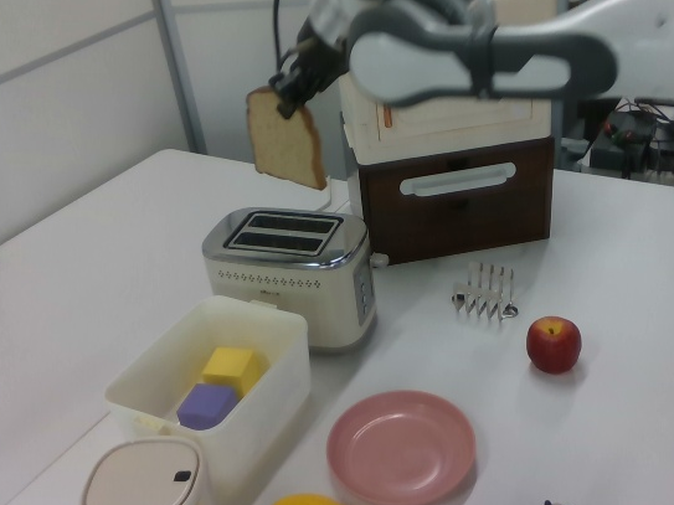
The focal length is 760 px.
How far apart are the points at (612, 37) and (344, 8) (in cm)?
30.1
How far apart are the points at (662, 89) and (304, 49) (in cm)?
41.4
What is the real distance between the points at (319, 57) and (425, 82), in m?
0.22
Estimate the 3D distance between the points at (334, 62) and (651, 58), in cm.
37.8
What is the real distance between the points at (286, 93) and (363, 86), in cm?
20.1
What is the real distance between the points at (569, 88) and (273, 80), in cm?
39.1
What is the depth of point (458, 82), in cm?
68.6
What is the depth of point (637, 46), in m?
0.62
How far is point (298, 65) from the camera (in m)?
0.90
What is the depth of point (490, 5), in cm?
77.4
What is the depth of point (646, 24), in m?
0.61
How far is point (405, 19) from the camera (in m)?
0.69
